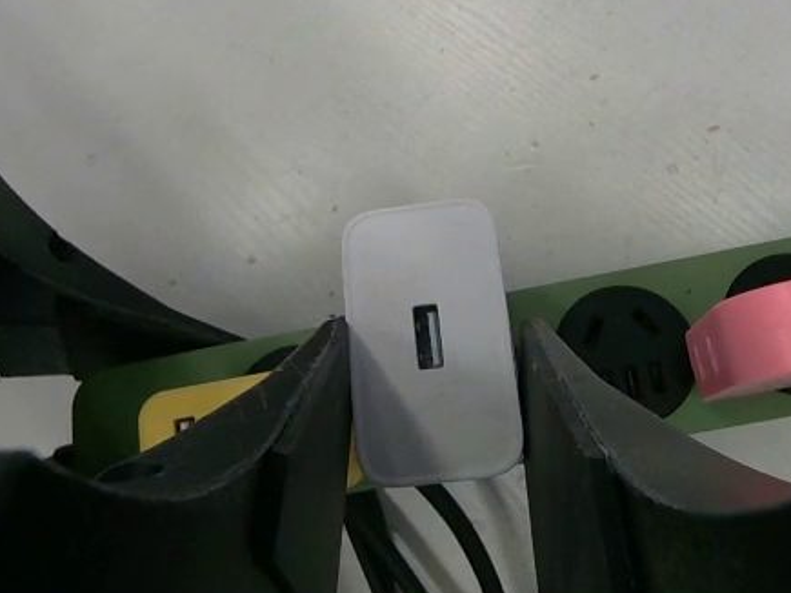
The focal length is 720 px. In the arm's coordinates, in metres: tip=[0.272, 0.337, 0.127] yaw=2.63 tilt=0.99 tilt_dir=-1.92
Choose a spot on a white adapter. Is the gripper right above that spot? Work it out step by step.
White adapter: pixel (431, 350)
Where the gripper would land: (437, 337)
Error right in the picture ≈ 0.002 m
Error up in the picture ≈ -0.002 m
Picture right, in the arm's axes = (cos(yaw), sin(yaw)) = (cos(2.63), sin(2.63)) = (-0.872, 0.490)
Picture up, in the arm's axes = (-sin(yaw), cos(yaw)) = (-0.490, -0.872)
Move = error right × picture right + error up × picture up = 0.002 × (-0.872, 0.490) + (-0.002) × (-0.490, -0.872) = (-0.001, 0.003) m
New position = tip + move = (0.272, 0.337) + (-0.001, 0.003) = (0.271, 0.340) m
Length of the move = √((-0.001)² + 0.003²) = 0.003 m
Lined up (within 0.02 m)? 0.003 < 0.02, so yes
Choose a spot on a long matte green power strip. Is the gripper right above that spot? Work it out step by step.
Long matte green power strip: pixel (108, 402)
Where the gripper would land: (437, 337)
Error right in the picture ≈ -0.102 m
Error up in the picture ≈ -0.020 m
Picture right, in the arm's axes = (cos(yaw), sin(yaw)) = (cos(2.63), sin(2.63)) = (-0.872, 0.490)
Picture up, in the arm's axes = (-sin(yaw), cos(yaw)) = (-0.490, -0.872)
Move = error right × picture right + error up × picture up = -0.102 × (-0.872, 0.490) + (-0.020) × (-0.490, -0.872) = (0.099, -0.033) m
New position = tip + move = (0.272, 0.337) + (0.099, -0.033) = (0.371, 0.304) m
Length of the move = √(0.099² + (-0.033)²) = 0.104 m
Lined up (within 0.02 m)? 0.104 ≥ 0.02, so no
